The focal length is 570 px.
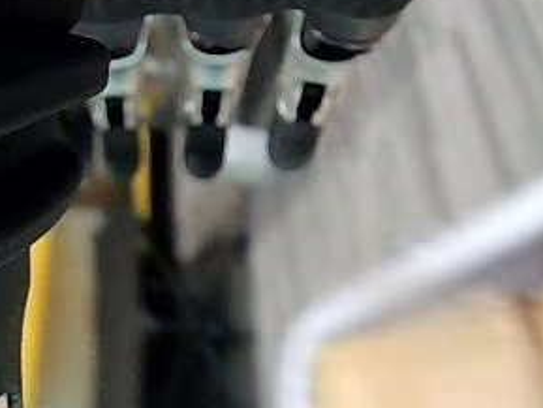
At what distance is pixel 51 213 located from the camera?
0.06m

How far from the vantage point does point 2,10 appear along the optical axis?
0.05 metres

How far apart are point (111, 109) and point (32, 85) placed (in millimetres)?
105

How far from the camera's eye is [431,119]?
1.09m

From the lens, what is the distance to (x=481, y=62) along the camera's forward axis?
100.1 cm

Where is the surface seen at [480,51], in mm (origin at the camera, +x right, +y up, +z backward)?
(311, 233, -1008)

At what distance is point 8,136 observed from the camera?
5.6 cm

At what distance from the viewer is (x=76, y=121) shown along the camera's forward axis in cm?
7.8

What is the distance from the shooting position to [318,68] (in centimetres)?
14.9

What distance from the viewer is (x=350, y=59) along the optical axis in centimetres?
14.8

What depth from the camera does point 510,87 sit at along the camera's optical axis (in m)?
0.95

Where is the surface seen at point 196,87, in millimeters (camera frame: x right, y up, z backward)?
(-21, 33, -163)

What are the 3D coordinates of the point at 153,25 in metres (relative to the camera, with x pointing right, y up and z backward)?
(-0.028, 0.042, -0.135)
